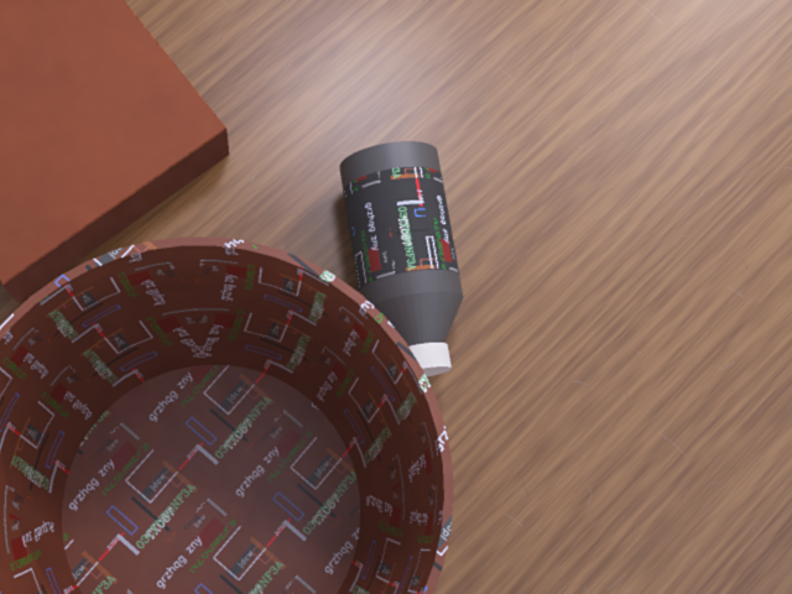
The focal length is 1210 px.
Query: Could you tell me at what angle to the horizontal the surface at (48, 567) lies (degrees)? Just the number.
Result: 72
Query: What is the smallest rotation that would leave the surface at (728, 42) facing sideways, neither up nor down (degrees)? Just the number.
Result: 90
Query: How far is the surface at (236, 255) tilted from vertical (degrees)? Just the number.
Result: 1
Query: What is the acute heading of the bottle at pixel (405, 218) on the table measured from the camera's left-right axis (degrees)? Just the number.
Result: 81
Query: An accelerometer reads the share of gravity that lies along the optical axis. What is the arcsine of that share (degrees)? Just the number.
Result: 75
